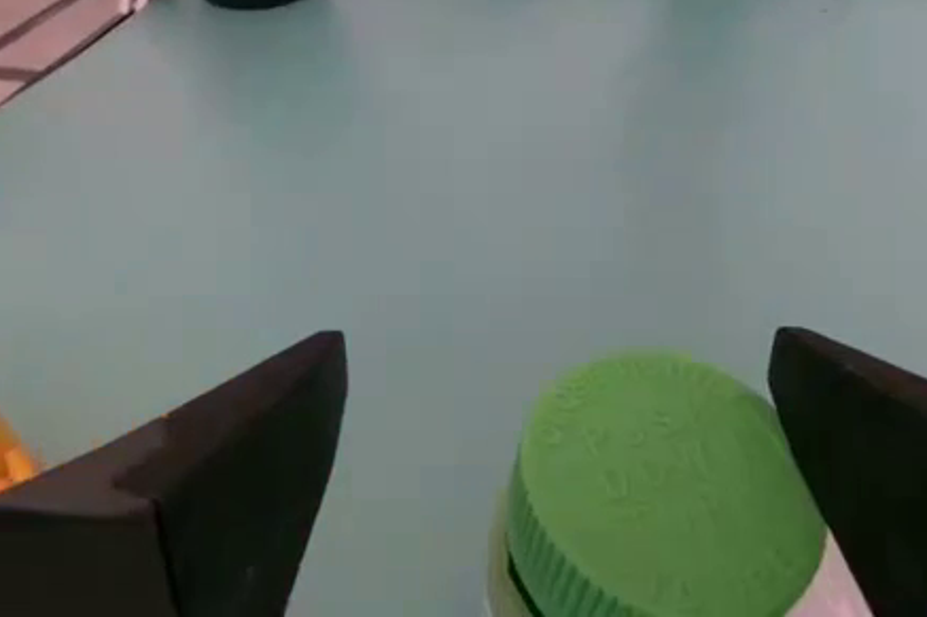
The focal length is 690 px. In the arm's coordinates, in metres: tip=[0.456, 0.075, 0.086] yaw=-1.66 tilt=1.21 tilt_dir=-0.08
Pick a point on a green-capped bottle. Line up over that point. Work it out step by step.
Green-capped bottle: at (662, 486)
Where the gripper would land: (540, 604)
Error right in the image ≈ 0.013 m
Error up in the image ≈ -0.022 m, ignoring height (the point only appears above the landing spot because of the viewpoint)
Image right, in the arm's axes = (cos(yaw), sin(yaw)) = (cos(-1.66), sin(-1.66)) = (-0.089, -0.996)
Image up, in the arm's axes = (-sin(yaw), cos(yaw)) = (0.996, -0.089)
Move = error right × image right + error up × image up = 0.013 × (-0.089, -0.996) + (-0.022) × (0.996, -0.089) = (-0.023, -0.011) m
Target = tip + move = (0.456, 0.075) + (-0.023, -0.011) = (0.433, 0.064) m
Length of the move = √((-0.023)² + (-0.011)²) = 0.025 m
Lined up to begin with (within 0.02 m)? 0.025 ≥ 0.02, so no
